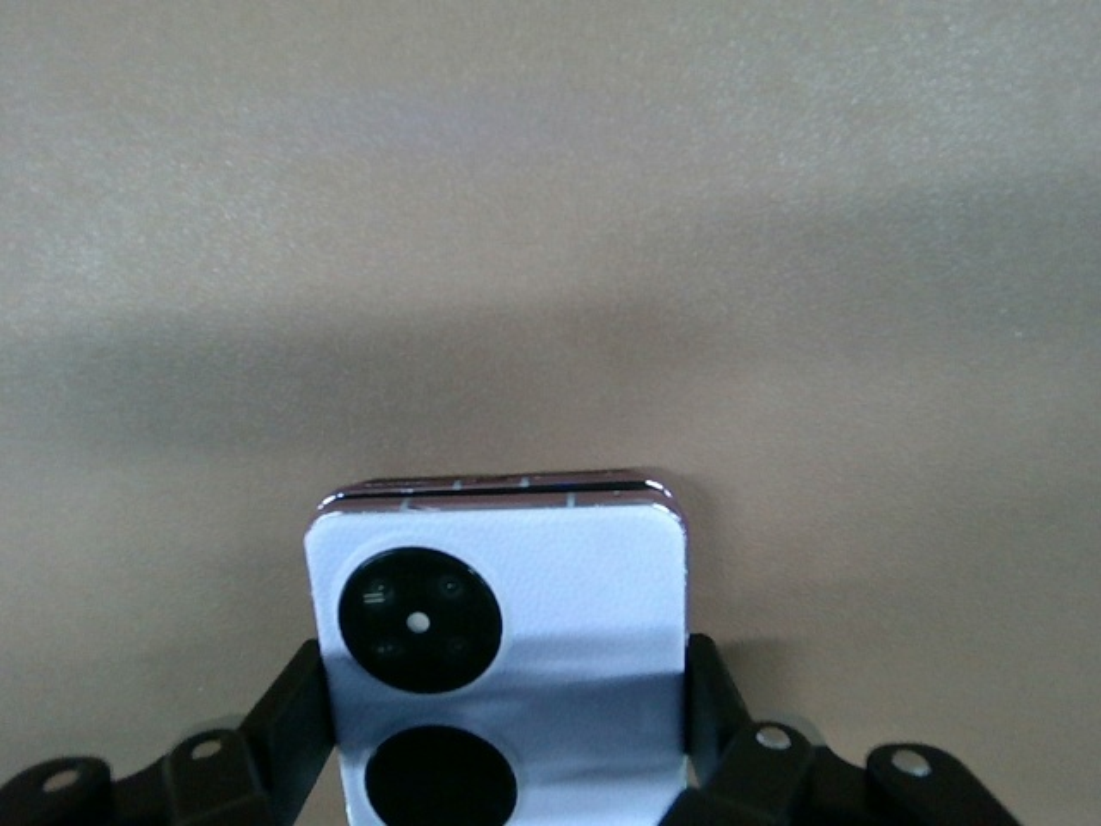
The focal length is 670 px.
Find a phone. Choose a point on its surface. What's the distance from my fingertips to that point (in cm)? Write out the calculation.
Where the fingertips would meet: at (510, 658), depth ≈ 16.4 cm
Phone: at (503, 627), depth ≈ 12.6 cm
Forward = object depth - fingertip depth = 12.6 - 16.4 = -3.8 cm
Right of the fingertips ≈ 0.1 cm
Down from the fingertips ≈ -2.0 cm
Total distance = √(forward² + right² + down²) = √((-3.8)² + 0.1² + (-2.0)²) = 4.3 cm
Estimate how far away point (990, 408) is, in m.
0.127
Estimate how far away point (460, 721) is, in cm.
13.1
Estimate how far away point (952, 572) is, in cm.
13.5
